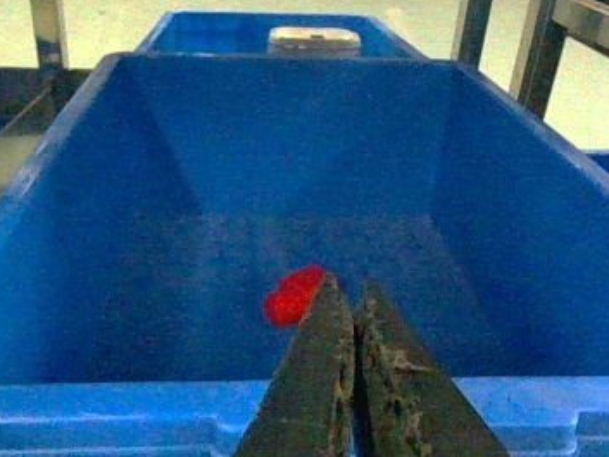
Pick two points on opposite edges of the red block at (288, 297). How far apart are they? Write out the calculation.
Real size ~ 5.6 cm
Edge pixels: (274, 325), (305, 266)
Apparent size = sqrt((305 - 274)**2 + (325 - 266)**2) = 67 px
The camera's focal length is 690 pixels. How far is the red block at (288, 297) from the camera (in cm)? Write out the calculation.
Depth = focal length * real size / apparent size = 690 * 5.6 / 67 = 57.7 cm
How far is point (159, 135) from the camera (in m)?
0.69
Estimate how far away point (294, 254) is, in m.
0.66
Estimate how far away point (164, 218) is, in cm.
70.4
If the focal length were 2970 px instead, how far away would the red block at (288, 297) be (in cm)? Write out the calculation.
Depth = focal length * real size / apparent size = 2970 * 5.6 / 67 = 248.2 cm
